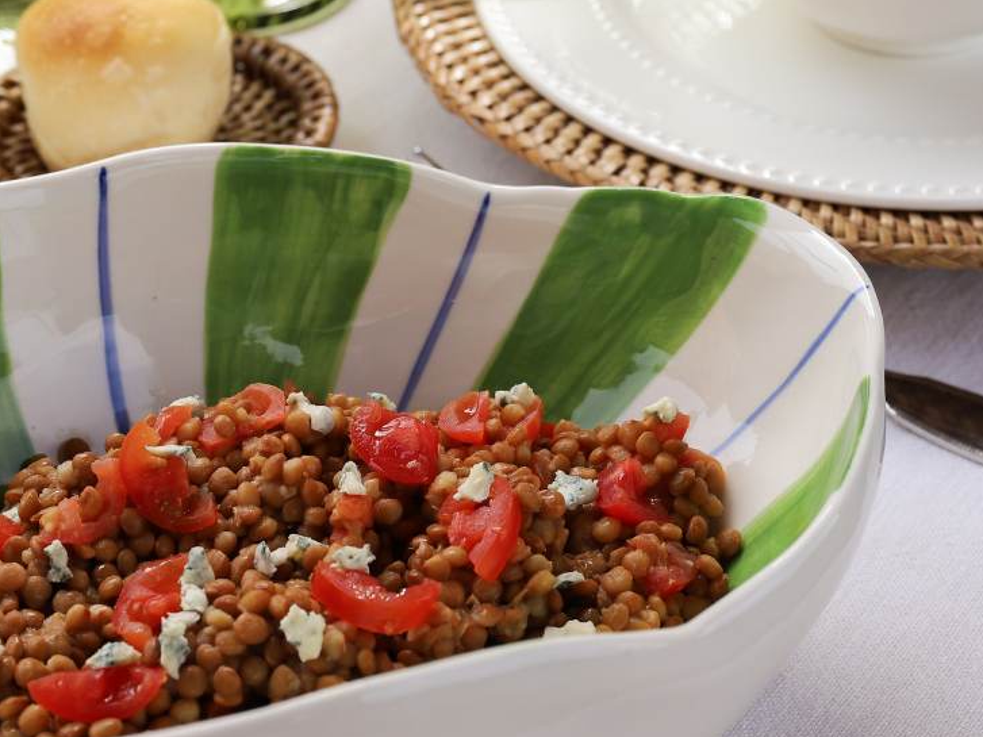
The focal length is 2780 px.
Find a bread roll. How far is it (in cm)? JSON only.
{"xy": [121, 65], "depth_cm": 78.1}
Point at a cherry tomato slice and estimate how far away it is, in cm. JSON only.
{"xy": [96, 693], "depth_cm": 58.6}
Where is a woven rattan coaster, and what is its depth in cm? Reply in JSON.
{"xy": [250, 114], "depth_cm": 83.2}
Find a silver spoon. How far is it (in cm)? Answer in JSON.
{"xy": [967, 418], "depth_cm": 72.0}
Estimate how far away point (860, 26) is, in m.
0.809
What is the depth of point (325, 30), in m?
0.893
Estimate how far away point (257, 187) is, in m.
0.687
